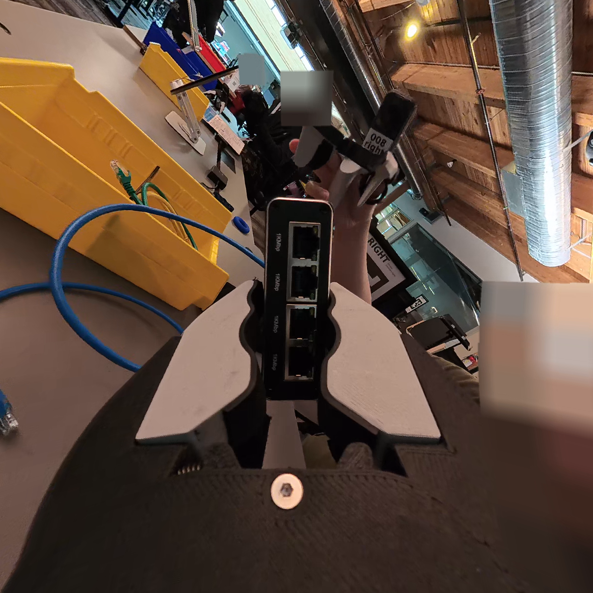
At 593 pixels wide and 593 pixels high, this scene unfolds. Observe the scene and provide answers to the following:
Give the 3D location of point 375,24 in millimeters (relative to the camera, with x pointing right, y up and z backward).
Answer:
(1375, 4744, -4879)

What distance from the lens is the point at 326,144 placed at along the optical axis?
0.353 m

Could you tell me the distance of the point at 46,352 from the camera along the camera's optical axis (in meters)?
0.230

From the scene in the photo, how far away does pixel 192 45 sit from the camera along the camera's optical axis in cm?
178.2

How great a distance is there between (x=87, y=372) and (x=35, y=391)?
0.131 ft

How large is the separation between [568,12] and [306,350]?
309.5 centimetres

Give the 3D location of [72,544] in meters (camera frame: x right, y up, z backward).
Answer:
(-0.039, -0.043, -0.045)

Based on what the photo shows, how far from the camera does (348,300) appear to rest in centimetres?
11.1

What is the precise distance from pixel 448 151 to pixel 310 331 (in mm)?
6261

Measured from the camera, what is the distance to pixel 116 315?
306 millimetres

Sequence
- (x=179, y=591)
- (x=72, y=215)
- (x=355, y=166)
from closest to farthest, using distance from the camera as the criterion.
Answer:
1. (x=179, y=591)
2. (x=72, y=215)
3. (x=355, y=166)

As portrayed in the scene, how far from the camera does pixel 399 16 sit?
4.439 m

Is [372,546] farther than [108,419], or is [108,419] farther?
[108,419]

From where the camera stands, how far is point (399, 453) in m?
0.059

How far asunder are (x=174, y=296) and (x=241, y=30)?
22.005 feet

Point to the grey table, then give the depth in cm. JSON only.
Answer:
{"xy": [60, 382], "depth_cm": 22.3}

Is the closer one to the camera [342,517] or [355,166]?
[342,517]

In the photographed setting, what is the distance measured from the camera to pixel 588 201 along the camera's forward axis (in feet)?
10.494
